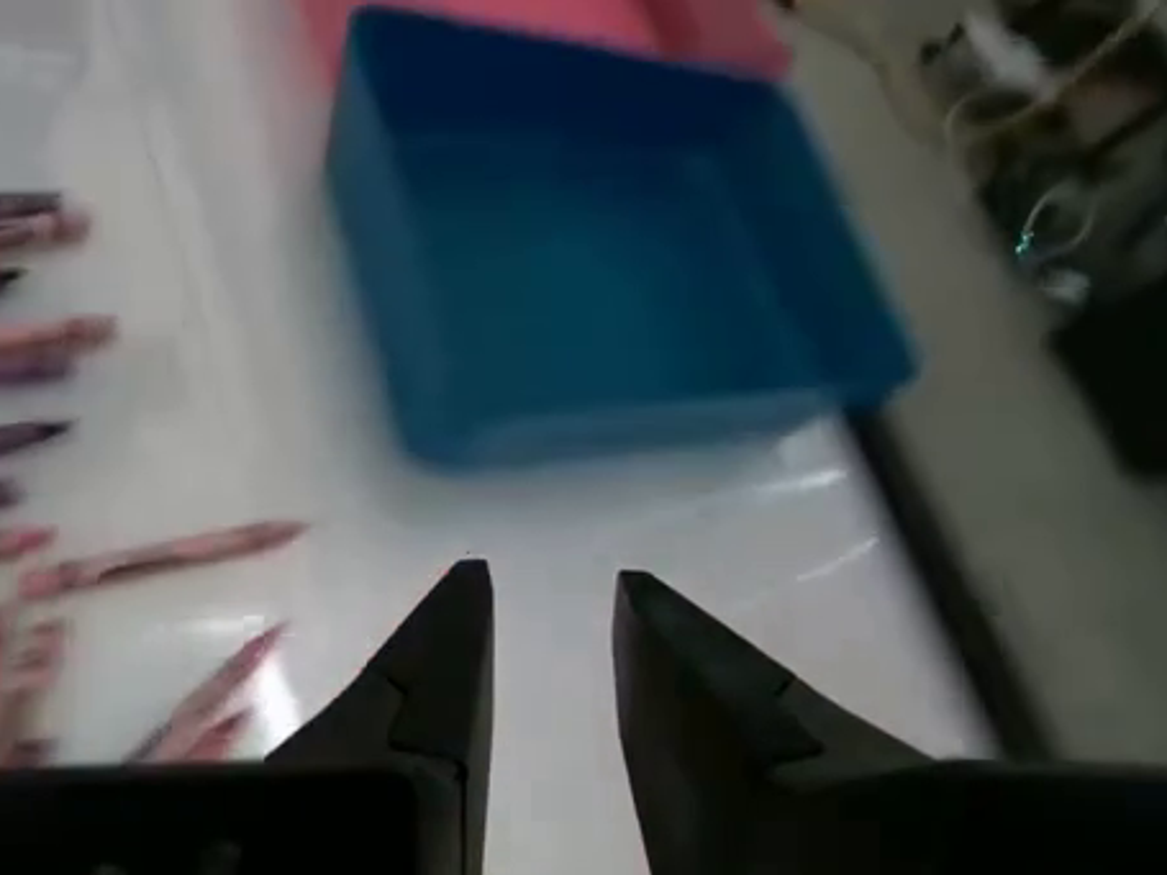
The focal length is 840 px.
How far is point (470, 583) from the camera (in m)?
0.097
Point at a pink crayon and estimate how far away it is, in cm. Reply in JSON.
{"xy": [244, 540], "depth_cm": 29.3}
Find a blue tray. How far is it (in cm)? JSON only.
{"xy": [627, 298], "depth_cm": 43.4}
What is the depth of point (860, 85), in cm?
262.6
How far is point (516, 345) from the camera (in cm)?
38.8
